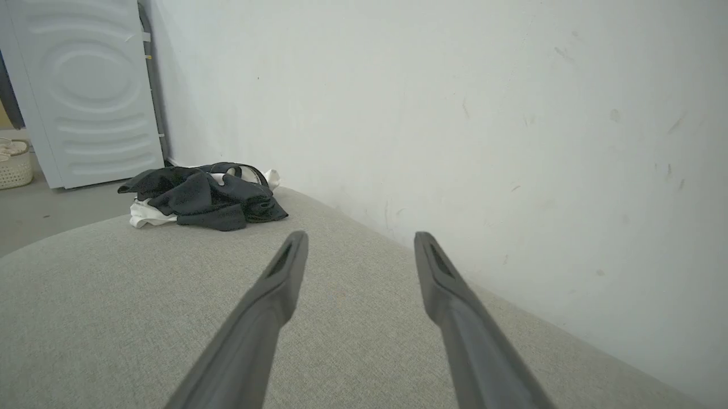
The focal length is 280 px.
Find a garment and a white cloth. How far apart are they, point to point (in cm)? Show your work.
Garment: pixel (183, 191), depth ≈ 42.1 cm
White cloth: pixel (145, 213), depth ≈ 43.9 cm
Gap across the image ≈ 8.1 cm
Depth gap = 43.9 − 42.1 = 1.8 cm
Distance = √(gap across the image² + depth gap²) = √(8.1² + 1.8²) = 8.3 cm
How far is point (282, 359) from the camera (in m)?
0.249
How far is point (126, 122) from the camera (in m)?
1.311
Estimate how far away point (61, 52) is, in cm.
105.0
